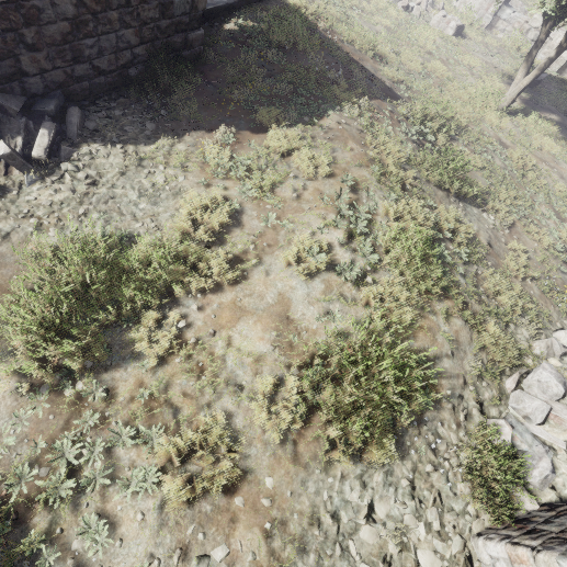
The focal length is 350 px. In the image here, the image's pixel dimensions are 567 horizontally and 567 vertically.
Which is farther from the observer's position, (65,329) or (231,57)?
(231,57)

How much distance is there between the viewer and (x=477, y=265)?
7.17 meters

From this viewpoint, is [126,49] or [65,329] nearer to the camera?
[65,329]

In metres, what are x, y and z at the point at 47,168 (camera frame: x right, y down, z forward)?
(-4.31, -2.12, 6.48)

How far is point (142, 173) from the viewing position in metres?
6.94

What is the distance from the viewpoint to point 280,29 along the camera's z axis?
957 centimetres

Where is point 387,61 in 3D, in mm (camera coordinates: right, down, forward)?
(3893, -8266, 12676)

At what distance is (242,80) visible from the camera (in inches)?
347

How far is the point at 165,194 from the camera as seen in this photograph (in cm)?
673

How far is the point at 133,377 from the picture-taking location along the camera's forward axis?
4.93m

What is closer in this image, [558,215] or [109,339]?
[109,339]

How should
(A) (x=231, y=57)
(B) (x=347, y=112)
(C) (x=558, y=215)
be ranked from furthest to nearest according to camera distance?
(C) (x=558, y=215) → (A) (x=231, y=57) → (B) (x=347, y=112)

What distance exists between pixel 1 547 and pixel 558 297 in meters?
10.4

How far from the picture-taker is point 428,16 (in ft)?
57.6

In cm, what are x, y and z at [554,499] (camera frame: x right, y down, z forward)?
(374, 297, 485)

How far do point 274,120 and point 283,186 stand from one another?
7.19ft

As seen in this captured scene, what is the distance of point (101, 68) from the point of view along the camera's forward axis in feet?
24.3

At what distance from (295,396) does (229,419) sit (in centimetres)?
90

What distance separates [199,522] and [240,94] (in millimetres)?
8606

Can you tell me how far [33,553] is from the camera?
149 inches

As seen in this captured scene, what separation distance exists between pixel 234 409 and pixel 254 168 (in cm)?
468

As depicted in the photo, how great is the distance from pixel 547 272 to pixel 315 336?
6.70 metres

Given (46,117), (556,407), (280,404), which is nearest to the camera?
(280,404)
